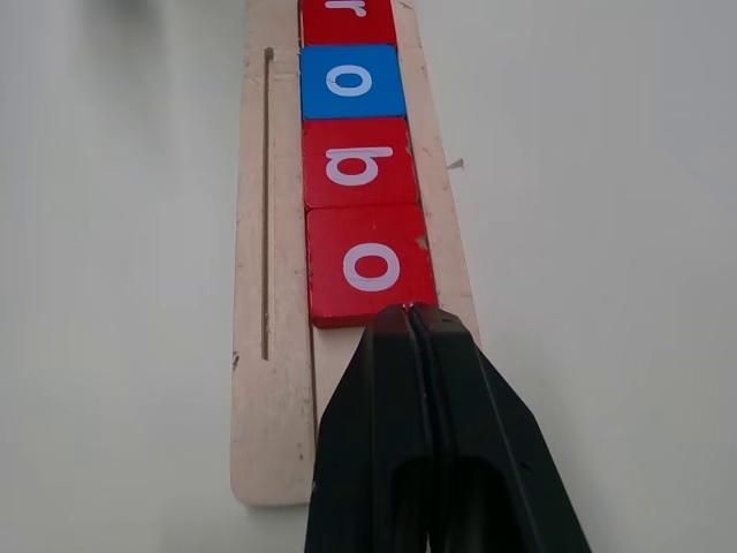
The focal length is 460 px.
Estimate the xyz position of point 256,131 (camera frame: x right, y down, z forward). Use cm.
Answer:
(-3.3, -4.4, 13.8)

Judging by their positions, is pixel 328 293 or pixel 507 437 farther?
pixel 328 293

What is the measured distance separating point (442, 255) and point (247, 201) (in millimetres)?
57

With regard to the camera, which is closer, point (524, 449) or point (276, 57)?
point (524, 449)

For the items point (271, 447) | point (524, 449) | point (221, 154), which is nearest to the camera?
point (524, 449)

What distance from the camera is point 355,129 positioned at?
0.448 ft

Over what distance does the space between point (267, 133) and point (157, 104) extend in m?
0.05

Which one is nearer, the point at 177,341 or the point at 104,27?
the point at 177,341

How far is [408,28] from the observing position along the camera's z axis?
16.3 cm

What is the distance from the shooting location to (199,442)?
110mm

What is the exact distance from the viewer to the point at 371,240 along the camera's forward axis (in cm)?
12.0

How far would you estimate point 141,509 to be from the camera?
105mm

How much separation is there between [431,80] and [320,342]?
0.11 m

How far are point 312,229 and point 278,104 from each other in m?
0.05

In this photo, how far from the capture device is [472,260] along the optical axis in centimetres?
13.7

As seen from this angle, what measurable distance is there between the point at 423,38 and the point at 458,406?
15.7cm

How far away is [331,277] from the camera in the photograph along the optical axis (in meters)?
0.11

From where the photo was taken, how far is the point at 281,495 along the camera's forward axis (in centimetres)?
9.6

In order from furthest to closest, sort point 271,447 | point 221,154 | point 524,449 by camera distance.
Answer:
point 221,154
point 271,447
point 524,449

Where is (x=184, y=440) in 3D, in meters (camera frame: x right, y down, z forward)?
(-0.044, 0.040, 0.110)

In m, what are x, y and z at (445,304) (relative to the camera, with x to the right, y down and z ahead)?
(0.021, 0.007, 0.117)

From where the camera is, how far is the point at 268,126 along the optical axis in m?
0.14
